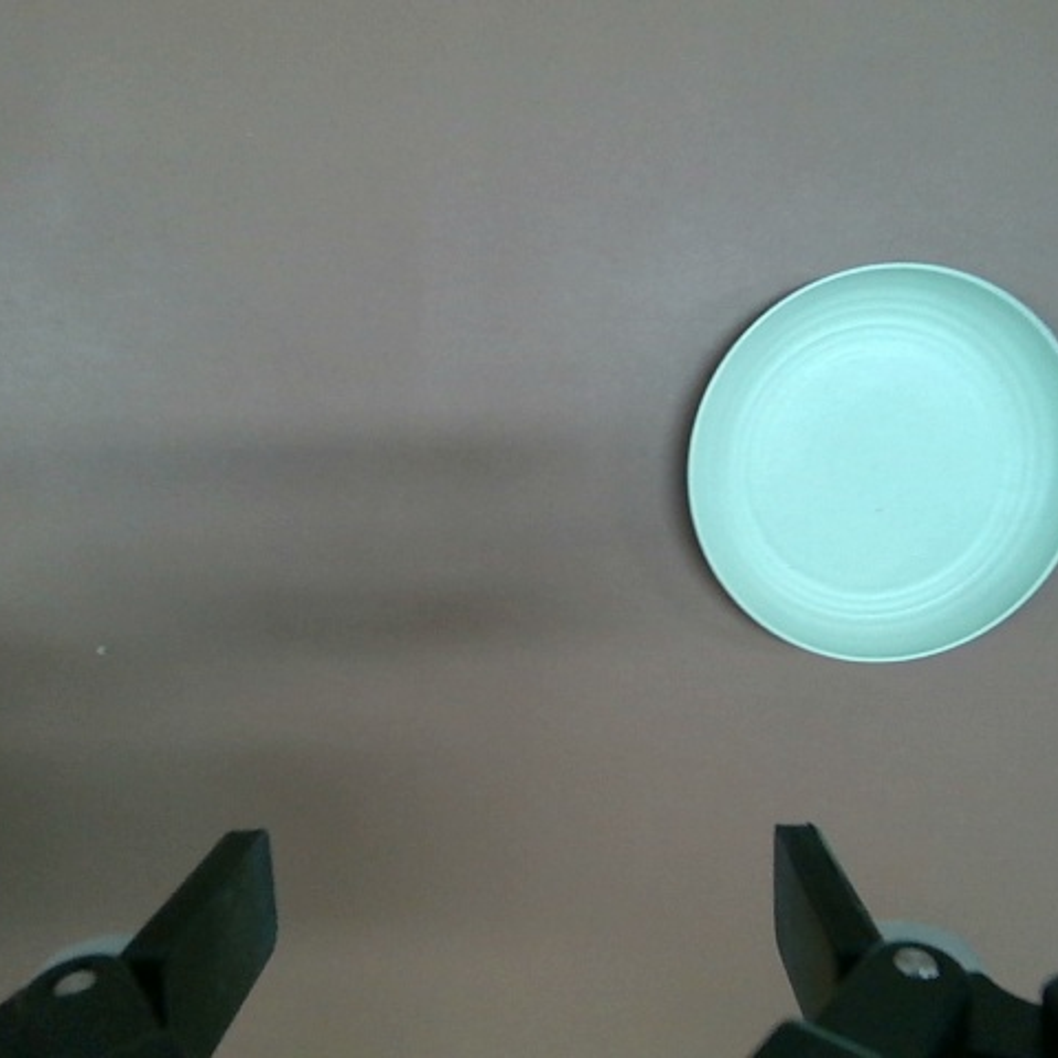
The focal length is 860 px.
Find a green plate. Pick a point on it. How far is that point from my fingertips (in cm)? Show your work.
Where the fingertips would meet: at (524, 843), depth ≈ 16.4 cm
Green plate: at (891, 446), depth ≈ 49.6 cm
Forward = object depth − fingertip depth = 49.6 − 16.4 = 33.2 cm
Right of the fingertips ≈ 19.2 cm
Down from the fingertips ≈ -11.0 cm
Total distance = √(forward² + right² + down²) = √(33.2² + 19.2² + (-11.0)²) = 39.9 cm
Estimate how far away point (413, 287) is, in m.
0.489
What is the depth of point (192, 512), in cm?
51.5
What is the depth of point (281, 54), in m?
0.468
